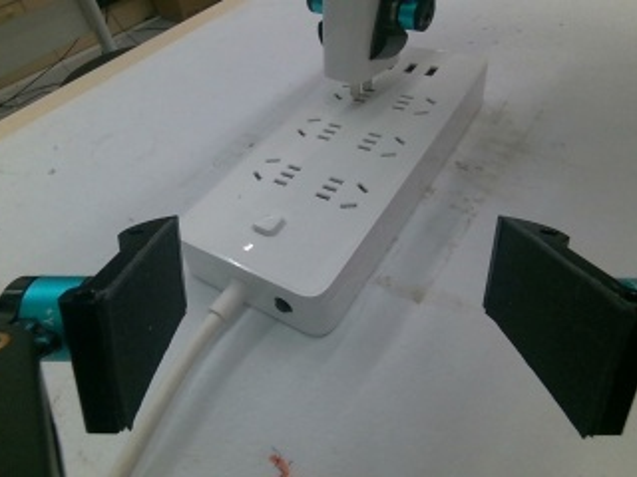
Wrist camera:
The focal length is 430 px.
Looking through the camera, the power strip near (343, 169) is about 22.0cm away.
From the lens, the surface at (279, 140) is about 24.4cm away.
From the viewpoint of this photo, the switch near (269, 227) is 19.3cm away.
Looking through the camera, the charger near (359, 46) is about 22.6cm away.
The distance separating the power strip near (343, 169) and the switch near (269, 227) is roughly 5.3cm.
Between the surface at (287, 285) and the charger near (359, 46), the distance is 13.5cm.
